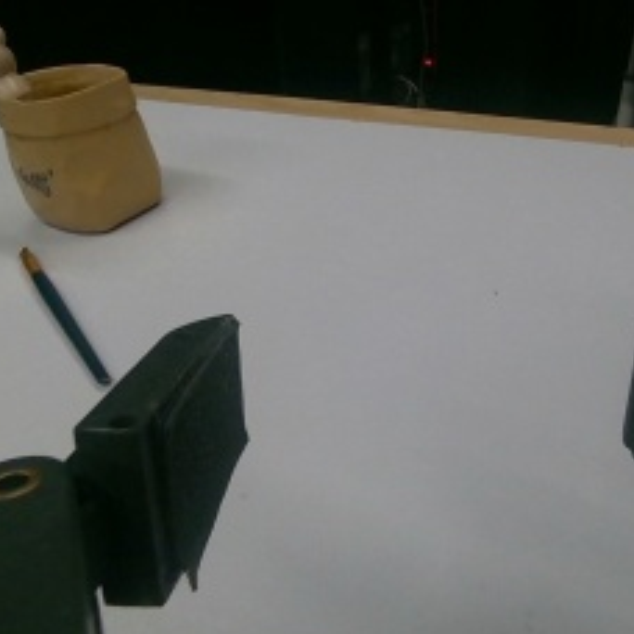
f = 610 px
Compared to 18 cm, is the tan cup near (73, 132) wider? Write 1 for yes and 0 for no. 0
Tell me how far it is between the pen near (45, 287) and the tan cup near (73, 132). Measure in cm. 8.6 cm
